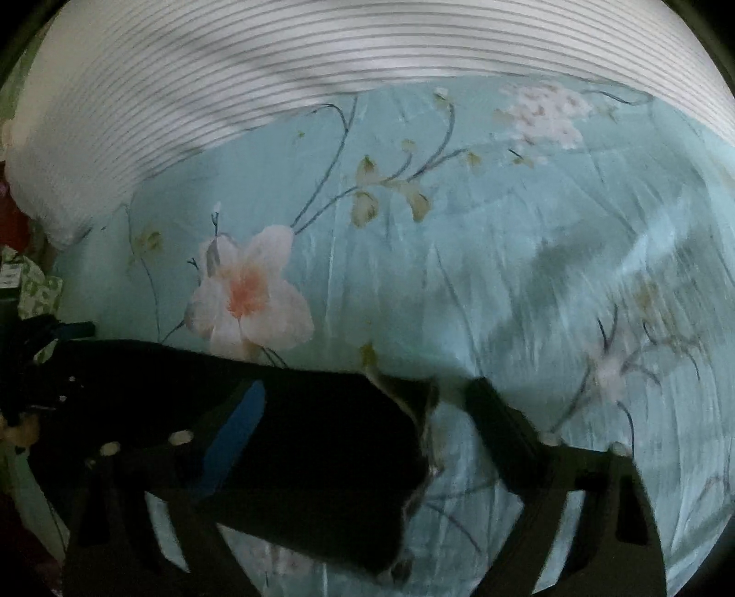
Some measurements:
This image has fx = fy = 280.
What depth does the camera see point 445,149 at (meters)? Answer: 0.136 m
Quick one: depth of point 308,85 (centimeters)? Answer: 16.4 cm
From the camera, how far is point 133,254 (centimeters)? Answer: 19.7 cm
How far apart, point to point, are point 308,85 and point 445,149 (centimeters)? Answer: 12.2 cm
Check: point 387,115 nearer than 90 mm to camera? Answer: No
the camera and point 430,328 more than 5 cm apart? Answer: Yes
